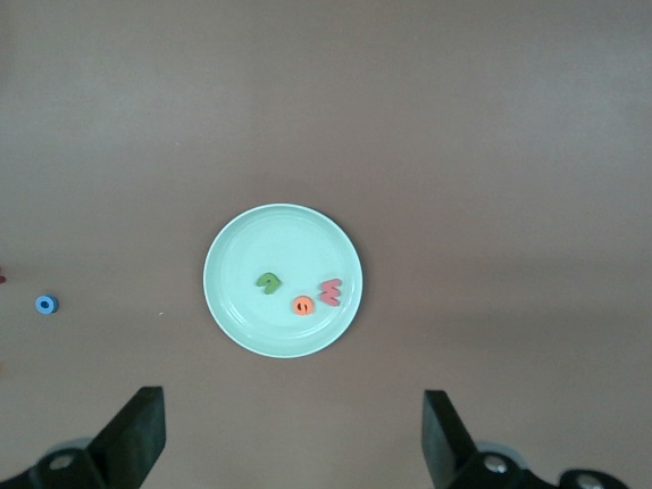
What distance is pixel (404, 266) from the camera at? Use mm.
563 mm

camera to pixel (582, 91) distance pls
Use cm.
51.8 cm

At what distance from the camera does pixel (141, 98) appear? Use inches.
21.0 in

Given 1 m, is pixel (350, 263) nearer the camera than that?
yes

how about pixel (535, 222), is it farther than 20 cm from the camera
yes

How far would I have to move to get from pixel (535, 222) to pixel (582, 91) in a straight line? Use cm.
16.4 cm

